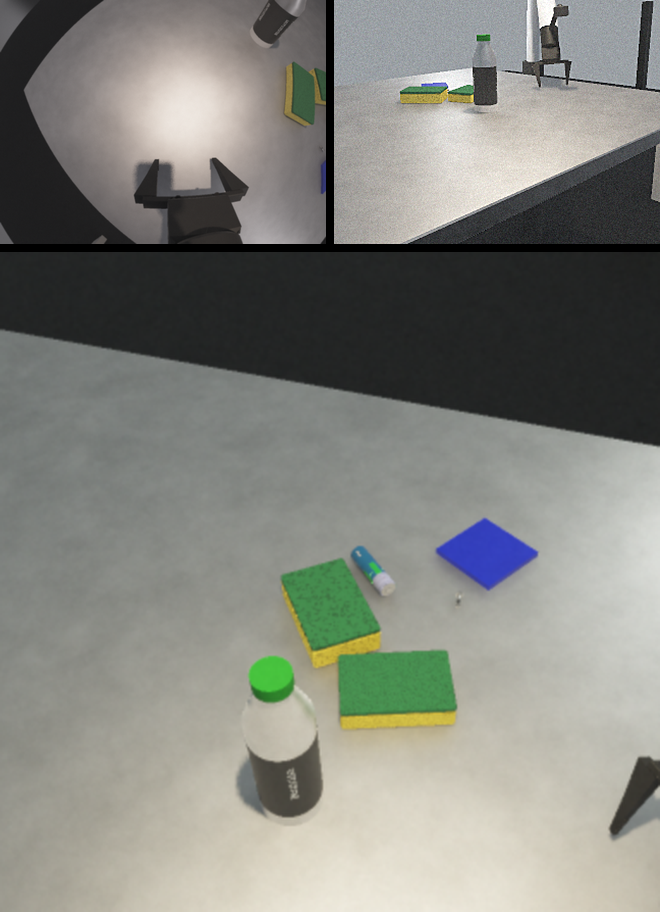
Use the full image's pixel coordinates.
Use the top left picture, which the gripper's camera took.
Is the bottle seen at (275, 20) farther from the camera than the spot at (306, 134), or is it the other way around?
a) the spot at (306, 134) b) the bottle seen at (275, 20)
a
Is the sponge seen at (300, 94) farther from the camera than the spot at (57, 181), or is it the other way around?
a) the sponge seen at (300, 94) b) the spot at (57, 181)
b
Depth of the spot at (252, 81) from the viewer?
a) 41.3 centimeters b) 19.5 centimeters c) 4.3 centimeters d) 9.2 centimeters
b
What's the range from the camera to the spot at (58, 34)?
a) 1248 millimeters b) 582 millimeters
a
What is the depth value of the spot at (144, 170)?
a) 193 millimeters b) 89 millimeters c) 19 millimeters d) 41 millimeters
a
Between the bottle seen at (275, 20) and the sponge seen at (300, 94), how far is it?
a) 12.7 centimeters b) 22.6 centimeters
a
